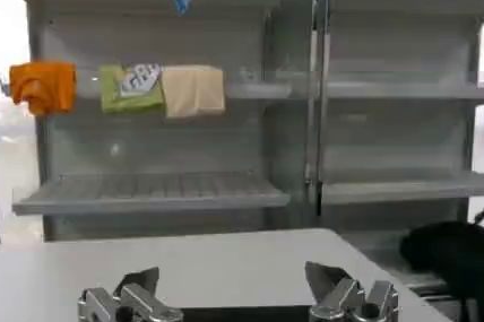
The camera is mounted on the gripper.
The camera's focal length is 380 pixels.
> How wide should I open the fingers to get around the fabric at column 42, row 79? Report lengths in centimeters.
18.7 centimeters
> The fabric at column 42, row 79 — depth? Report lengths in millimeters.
1105 millimeters
